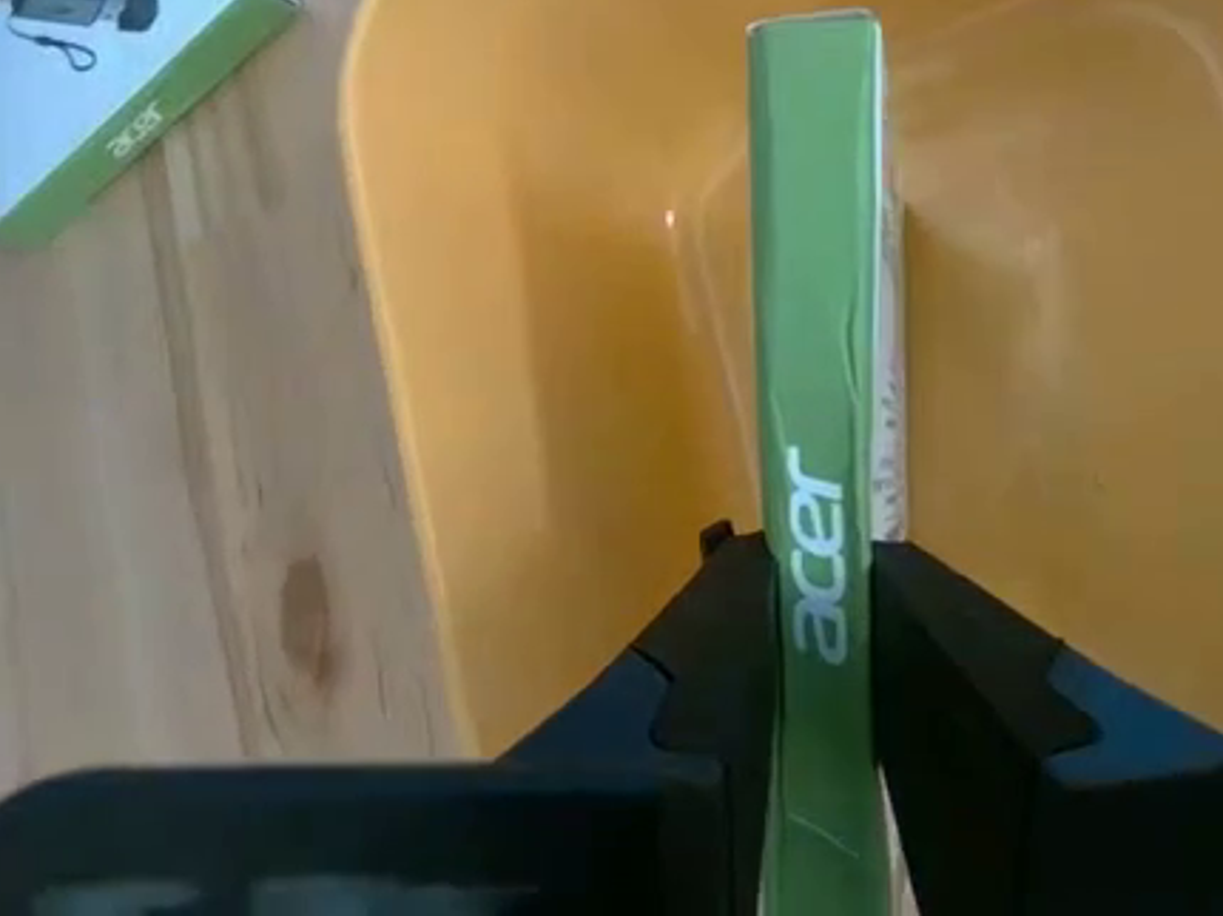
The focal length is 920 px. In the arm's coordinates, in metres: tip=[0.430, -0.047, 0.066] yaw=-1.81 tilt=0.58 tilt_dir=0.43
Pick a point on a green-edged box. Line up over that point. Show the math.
Green-edged box: pixel (814, 320)
Where the gripper would land: (829, 566)
Offset right in the image ≈ 0.005 m
Offset up in the image ≈ 0.026 m
Image right, in the arm's axes = (cos(yaw), sin(yaw)) = (cos(-1.81), sin(-1.81)) = (-0.237, -0.972)
Image up, in the arm's axes = (-sin(yaw), cos(yaw)) = (0.972, -0.237)
Move = offset right × image right + offset up × image up = 0.005 × (-0.237, -0.972) + 0.026 × (0.972, -0.237) = (0.024, -0.011) m
New position = tip + move = (0.430, -0.047) + (0.024, -0.011) = (0.454, -0.058) m
Length of the move = √(0.024² + (-0.011)²) = 0.026 m
Already lined up (within 0.02 m)? 0.026 ≥ 0.02, so no
